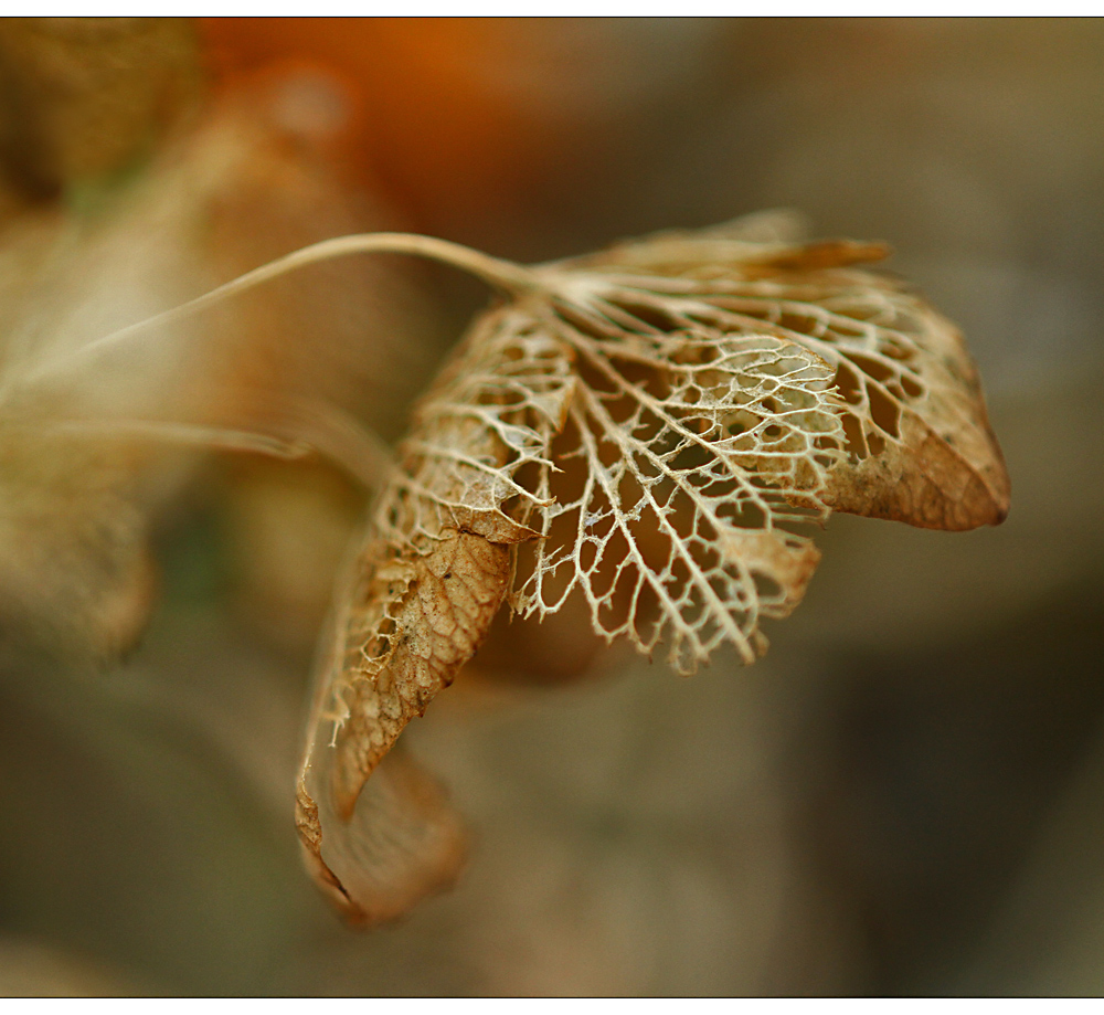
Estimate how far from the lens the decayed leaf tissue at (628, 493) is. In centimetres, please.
It's roughly 3.0 cm from the lens.
